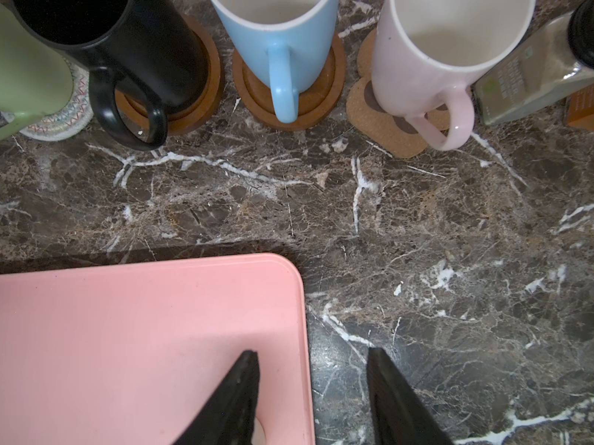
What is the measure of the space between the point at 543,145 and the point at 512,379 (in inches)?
8.64

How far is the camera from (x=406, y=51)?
139 millimetres

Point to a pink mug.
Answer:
(439,50)

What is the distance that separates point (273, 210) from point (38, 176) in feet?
0.790

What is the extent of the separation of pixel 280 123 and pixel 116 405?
0.311 m

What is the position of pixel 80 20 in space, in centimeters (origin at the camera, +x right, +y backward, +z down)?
(-15.8, -19.4, -13.9)

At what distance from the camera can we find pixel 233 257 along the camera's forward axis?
242 millimetres

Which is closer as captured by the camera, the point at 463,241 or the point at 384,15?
the point at 384,15

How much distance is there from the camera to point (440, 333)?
0.240m

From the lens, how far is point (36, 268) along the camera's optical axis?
0.272 meters

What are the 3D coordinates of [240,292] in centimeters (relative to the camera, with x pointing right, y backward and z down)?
(-5.5, -25.3, 6.5)

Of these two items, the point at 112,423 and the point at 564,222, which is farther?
the point at 112,423

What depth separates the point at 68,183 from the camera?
26.9cm

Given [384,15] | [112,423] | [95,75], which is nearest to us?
[384,15]

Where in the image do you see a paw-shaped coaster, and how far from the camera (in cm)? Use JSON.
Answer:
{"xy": [385, 119], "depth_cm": 23.6}

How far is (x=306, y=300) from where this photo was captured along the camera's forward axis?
251 millimetres

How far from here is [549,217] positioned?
23.0 cm

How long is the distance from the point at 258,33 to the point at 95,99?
0.116 metres

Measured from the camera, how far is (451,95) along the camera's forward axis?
0.148 m
